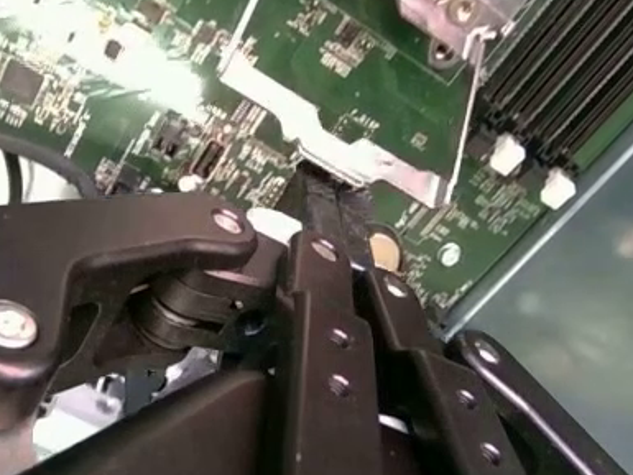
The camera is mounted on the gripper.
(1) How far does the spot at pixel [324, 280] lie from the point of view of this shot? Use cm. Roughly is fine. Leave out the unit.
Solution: 11
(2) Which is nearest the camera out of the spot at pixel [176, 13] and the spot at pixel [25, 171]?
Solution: spot at pixel [176, 13]
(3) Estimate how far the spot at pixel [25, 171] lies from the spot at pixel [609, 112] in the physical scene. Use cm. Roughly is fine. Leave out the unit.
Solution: 19
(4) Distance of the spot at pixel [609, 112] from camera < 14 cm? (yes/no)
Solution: no
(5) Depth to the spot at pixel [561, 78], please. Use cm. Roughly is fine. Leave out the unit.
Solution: 20
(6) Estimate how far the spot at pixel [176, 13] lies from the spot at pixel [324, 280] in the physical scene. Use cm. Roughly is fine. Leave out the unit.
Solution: 11
